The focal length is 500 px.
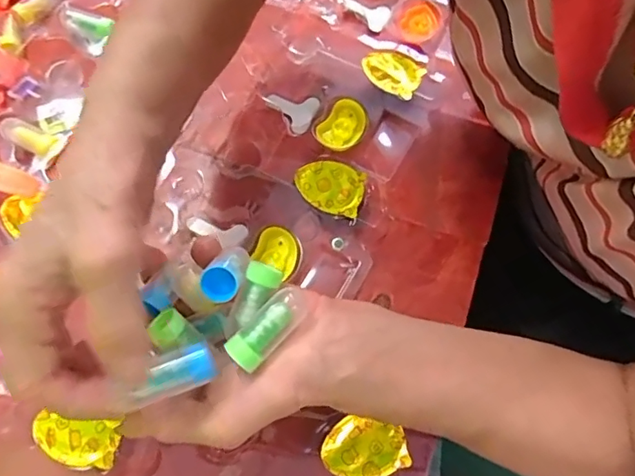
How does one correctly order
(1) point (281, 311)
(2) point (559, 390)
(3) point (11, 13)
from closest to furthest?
(1) point (281, 311) < (2) point (559, 390) < (3) point (11, 13)

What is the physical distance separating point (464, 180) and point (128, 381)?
0.965 ft

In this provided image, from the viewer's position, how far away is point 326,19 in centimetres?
46.3

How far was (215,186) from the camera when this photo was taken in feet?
1.298

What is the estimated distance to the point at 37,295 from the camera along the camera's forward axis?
0.197 metres

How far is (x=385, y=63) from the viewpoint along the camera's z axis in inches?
16.86

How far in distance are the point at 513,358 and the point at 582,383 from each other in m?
0.038

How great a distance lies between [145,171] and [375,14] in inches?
13.27

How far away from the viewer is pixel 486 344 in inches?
11.28

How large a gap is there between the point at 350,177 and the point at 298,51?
5.75 inches

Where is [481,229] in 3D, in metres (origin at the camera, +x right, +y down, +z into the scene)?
(0.126, -0.006, 0.385)

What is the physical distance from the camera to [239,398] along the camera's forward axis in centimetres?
24.4

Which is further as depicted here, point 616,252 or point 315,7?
point 315,7

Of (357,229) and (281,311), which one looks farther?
(357,229)

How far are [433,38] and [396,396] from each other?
0.331 meters

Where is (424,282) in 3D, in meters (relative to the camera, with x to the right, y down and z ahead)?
(0.079, 0.033, 0.368)

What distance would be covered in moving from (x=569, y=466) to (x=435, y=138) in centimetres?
25.4

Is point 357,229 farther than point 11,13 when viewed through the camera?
No

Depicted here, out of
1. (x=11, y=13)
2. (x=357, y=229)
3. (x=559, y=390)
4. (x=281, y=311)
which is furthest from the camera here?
(x=11, y=13)

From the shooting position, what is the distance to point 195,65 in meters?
0.274

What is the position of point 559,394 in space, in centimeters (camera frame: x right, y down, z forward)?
(13.1, 8.4, 27.0)

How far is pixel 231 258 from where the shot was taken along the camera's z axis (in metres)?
0.275

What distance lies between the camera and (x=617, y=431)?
0.859ft
